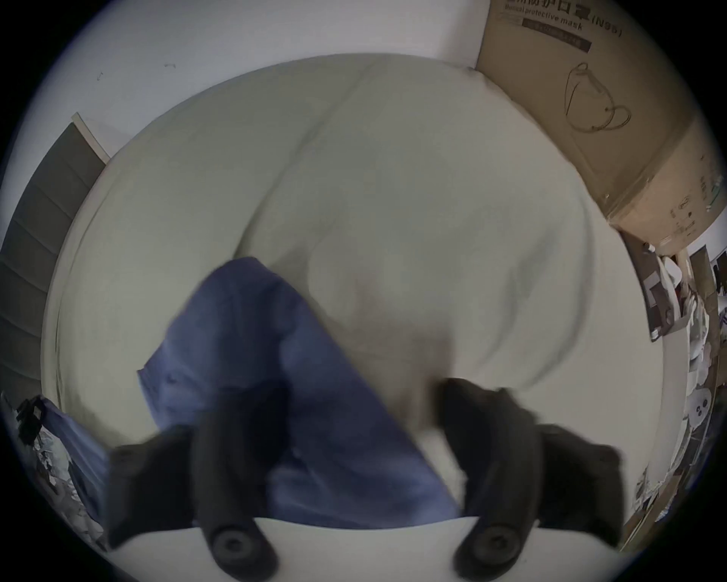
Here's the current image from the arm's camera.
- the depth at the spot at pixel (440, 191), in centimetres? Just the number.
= 13.2
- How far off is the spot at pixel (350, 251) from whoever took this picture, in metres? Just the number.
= 0.116
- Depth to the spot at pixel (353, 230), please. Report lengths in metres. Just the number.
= 0.120
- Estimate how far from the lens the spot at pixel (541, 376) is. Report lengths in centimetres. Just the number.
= 9.2
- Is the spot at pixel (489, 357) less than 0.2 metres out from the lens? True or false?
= True.
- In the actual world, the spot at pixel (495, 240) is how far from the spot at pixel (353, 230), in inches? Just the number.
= 3.6
